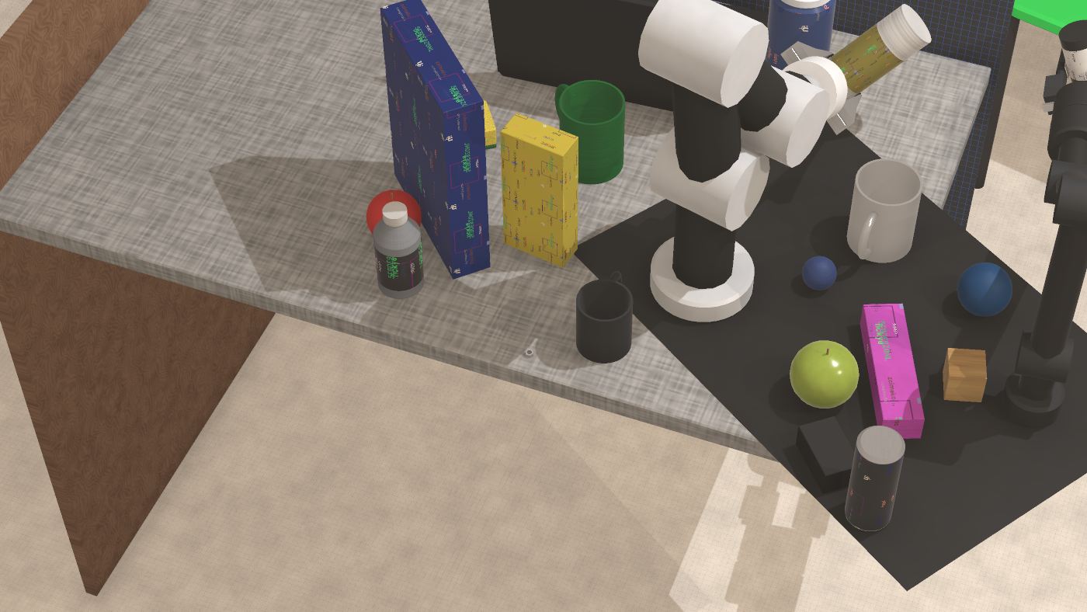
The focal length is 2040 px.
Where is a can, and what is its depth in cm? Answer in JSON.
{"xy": [874, 478], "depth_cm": 222.8}
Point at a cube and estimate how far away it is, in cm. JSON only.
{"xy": [964, 375], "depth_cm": 240.0}
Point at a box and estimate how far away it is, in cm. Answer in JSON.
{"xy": [437, 136], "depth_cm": 241.0}
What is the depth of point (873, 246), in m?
2.561
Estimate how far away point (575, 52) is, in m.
2.720
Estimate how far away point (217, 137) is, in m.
2.741
